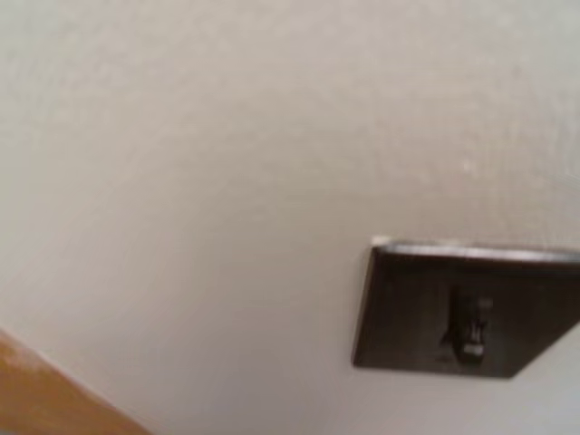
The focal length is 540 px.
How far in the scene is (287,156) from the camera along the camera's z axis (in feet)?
0.411

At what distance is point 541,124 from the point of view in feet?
0.363

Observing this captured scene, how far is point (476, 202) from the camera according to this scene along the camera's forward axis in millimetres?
132

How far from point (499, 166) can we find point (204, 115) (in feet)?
0.216

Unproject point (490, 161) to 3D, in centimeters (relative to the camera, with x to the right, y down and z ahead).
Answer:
(4.3, -1.3, 12.0)

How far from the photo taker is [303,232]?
0.151m

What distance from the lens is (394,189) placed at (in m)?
0.131

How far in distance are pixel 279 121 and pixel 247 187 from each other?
25 millimetres

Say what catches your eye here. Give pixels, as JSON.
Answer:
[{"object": "small toggle", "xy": [468, 329]}]

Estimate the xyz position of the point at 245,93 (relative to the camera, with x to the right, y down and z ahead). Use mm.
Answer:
(-11, -26, 112)

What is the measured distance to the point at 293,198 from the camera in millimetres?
138

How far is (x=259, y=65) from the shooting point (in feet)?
0.348

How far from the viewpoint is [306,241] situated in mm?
154

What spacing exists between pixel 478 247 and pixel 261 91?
0.074 meters

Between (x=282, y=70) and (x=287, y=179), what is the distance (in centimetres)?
3.3
